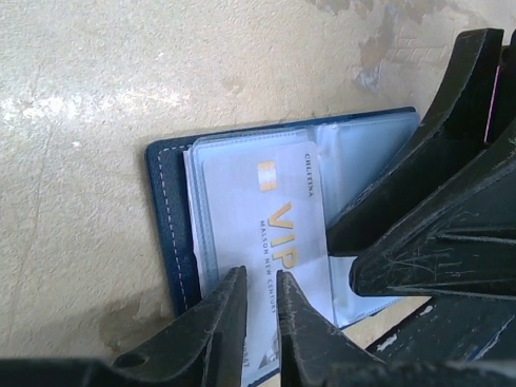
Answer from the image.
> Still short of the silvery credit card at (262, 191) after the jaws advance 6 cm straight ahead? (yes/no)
No.
